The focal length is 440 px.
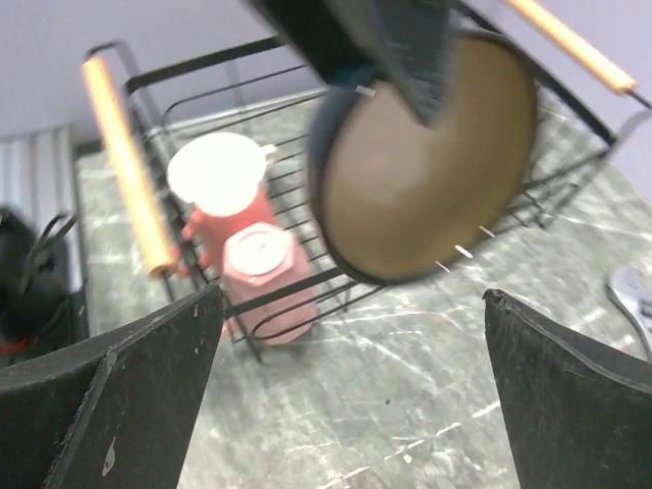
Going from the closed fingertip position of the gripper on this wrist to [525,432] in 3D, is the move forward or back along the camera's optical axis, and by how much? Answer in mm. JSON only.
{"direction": "back", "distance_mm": 43}

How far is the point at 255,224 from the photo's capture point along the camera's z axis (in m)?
0.42

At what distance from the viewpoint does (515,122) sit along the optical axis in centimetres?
20.4

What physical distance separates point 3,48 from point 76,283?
0.30m

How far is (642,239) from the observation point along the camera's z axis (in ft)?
1.73

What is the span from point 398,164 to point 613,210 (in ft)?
1.60

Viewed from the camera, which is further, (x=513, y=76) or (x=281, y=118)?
(x=281, y=118)

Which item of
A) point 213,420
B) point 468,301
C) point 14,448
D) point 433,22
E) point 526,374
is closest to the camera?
point 14,448

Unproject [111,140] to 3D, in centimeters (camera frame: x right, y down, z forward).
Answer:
(-16.9, -8.3, 36.6)

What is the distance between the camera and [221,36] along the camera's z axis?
63.2cm

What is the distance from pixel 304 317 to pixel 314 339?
0.184 feet

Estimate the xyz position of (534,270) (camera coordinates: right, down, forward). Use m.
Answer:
(0.252, 0.032, 0.512)

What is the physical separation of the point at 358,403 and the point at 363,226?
28.2 cm

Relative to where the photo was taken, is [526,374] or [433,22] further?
[433,22]

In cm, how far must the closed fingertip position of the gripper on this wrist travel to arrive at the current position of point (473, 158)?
11.3

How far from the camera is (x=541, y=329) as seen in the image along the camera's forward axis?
0.10m

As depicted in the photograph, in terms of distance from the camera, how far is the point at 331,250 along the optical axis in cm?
19.7

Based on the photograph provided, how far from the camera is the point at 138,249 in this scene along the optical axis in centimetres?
55.0

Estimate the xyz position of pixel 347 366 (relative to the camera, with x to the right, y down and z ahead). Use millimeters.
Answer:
(24, 127, 461)

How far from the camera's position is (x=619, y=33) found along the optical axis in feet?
1.75

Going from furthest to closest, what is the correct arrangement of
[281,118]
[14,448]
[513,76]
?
[281,118], [513,76], [14,448]

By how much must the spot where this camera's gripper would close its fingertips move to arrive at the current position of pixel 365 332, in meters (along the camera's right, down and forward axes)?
(0.035, 0.078, 0.331)

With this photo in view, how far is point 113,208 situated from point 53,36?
219mm

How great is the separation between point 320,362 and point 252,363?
0.232ft

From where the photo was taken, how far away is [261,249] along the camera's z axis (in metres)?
0.38

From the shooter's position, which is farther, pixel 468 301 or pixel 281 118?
pixel 281 118

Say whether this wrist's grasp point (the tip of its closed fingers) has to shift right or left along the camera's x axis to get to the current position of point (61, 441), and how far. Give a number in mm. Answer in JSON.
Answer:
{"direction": "left", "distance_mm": 52}
